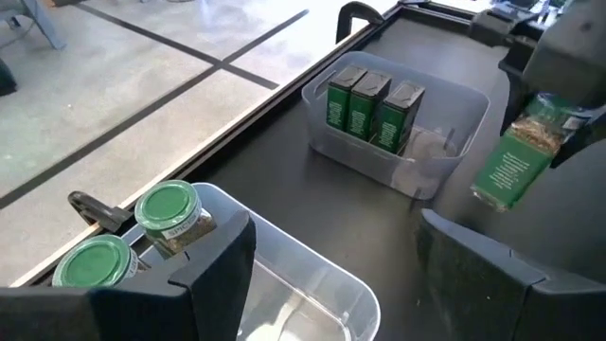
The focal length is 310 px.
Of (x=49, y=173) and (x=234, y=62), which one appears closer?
(x=49, y=173)

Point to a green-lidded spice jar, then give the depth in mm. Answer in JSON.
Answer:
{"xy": [513, 155], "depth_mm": 266}

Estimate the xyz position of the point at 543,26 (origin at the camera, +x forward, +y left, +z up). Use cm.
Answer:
(24.2, -18.9, 11.7)

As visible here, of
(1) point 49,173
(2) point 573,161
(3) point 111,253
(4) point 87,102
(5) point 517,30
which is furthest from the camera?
(4) point 87,102

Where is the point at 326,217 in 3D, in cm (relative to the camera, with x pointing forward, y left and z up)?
(35.9, -2.4, -5.1)

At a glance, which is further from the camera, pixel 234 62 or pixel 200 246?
pixel 234 62

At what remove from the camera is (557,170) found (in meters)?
0.406

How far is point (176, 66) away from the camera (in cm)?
215.0

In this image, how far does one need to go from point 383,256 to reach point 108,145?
1757 millimetres

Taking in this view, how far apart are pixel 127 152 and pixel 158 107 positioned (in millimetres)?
381

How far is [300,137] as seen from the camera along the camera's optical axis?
17.57 inches

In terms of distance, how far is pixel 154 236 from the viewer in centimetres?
22.5

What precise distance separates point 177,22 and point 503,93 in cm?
281.8

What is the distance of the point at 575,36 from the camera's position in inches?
6.97

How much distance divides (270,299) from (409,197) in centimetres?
20.3

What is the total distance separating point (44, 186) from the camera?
57.73 inches

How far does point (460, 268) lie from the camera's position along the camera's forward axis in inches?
3.08

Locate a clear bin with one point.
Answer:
(445, 155)

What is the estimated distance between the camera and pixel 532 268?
0.210ft
